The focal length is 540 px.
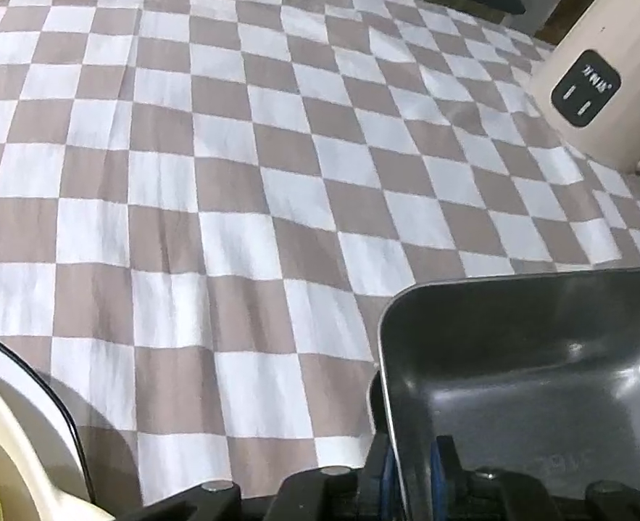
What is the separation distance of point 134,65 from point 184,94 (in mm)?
46

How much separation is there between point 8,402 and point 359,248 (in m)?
0.193

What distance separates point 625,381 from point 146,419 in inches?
7.37

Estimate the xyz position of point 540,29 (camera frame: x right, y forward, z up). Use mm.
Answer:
(948, 2163, 1082)

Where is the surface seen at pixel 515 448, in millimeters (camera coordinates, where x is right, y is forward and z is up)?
(64, 164, -62)

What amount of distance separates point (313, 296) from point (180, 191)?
0.301 feet

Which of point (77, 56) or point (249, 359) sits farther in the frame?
point (77, 56)

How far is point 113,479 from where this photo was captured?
0.188 m

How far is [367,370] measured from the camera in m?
0.249

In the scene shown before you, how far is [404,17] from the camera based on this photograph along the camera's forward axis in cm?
48.2

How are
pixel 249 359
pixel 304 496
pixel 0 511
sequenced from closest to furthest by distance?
pixel 304 496, pixel 0 511, pixel 249 359

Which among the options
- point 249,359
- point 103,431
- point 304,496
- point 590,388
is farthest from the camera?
point 249,359

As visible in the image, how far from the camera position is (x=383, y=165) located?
13.48 inches

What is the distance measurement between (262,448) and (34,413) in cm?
9.5

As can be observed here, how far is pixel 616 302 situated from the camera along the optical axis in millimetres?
164

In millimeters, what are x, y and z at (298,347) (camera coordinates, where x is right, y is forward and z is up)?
(-10, 247, -40)

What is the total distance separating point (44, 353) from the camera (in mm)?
210

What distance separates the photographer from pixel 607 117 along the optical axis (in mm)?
416

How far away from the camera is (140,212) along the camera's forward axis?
0.876 feet

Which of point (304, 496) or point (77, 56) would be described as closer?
point (304, 496)

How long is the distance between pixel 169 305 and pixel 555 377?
0.549ft

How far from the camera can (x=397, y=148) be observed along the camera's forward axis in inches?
14.05

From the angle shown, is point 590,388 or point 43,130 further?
point 43,130
